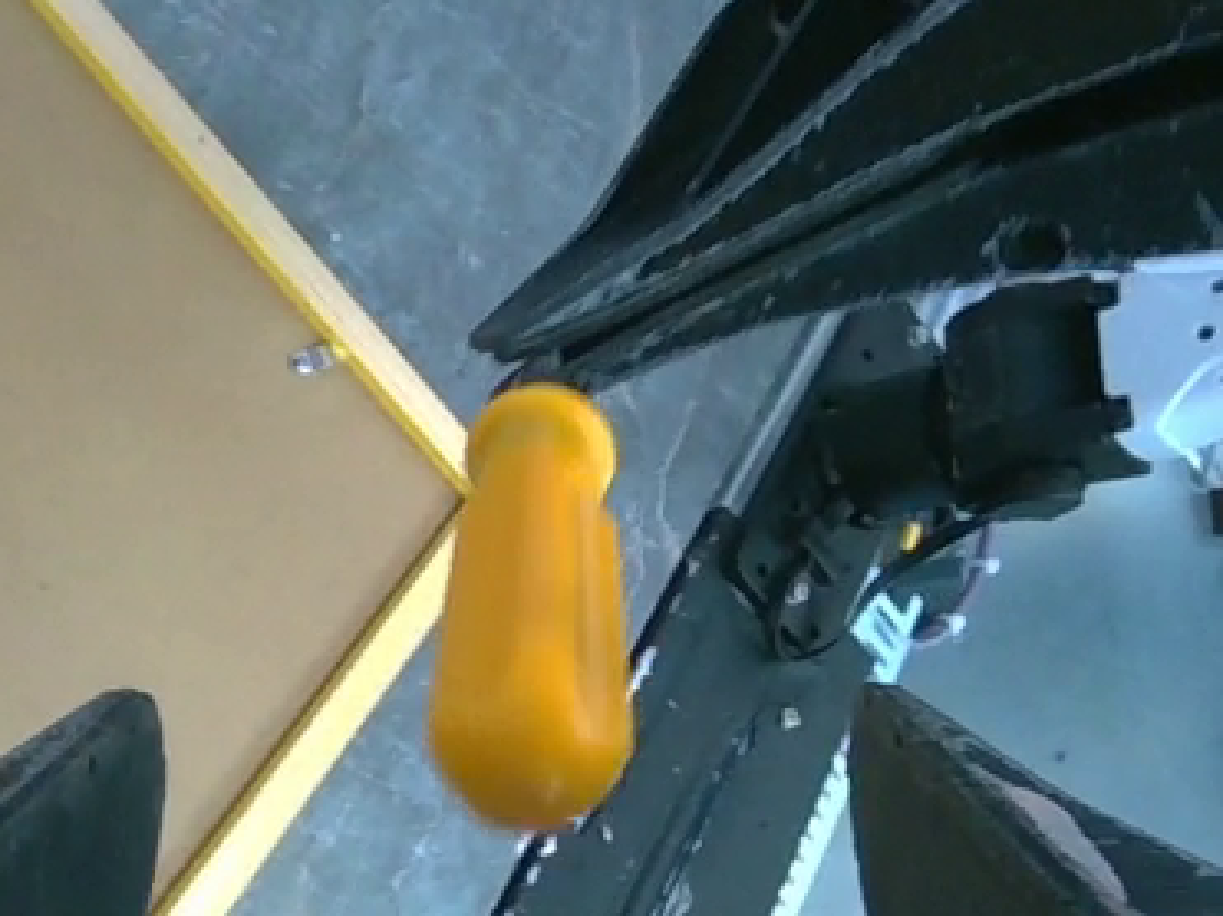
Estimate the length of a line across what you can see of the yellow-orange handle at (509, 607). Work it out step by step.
Real size ≈ 1.8 cm
Edges: (446, 607), (621, 607)
Apparent size = 621 - 446 = 175 px
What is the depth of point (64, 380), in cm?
42.4
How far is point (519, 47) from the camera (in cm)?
58.1
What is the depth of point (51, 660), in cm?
40.6
